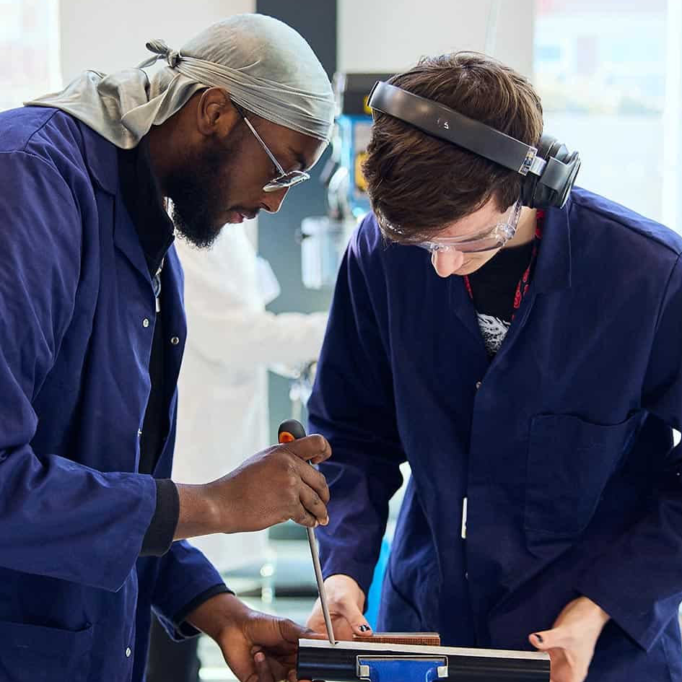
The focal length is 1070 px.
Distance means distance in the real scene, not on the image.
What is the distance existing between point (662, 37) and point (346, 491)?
8.53 ft

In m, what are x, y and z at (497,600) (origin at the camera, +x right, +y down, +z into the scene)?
(0.20, 0.34, 1.38)

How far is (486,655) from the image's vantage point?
1.18 metres

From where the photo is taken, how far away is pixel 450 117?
3.82ft

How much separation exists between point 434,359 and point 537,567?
0.97 ft

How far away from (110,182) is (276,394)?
2.47 m

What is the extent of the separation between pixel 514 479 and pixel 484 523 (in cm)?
7

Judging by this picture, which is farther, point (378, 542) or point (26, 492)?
point (378, 542)

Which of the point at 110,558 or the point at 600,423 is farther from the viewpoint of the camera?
the point at 600,423

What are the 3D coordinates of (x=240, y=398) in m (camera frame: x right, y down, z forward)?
(-0.27, 0.15, 2.84)

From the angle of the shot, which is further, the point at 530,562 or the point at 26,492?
the point at 530,562

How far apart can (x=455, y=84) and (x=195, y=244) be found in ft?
1.34

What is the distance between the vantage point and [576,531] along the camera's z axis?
136 centimetres

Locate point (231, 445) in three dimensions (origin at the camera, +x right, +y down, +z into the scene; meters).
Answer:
(-0.29, 0.27, 2.81)

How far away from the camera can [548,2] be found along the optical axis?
3.55 m

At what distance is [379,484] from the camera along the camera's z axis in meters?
1.54

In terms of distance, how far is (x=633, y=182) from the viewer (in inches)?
141

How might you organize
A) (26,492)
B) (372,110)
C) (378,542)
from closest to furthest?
(26,492) < (372,110) < (378,542)

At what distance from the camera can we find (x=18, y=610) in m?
1.16

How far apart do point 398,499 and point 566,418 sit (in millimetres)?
1772

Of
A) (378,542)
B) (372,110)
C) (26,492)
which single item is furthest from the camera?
(378,542)

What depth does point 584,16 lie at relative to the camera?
140 inches

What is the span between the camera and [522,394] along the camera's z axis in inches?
53.2
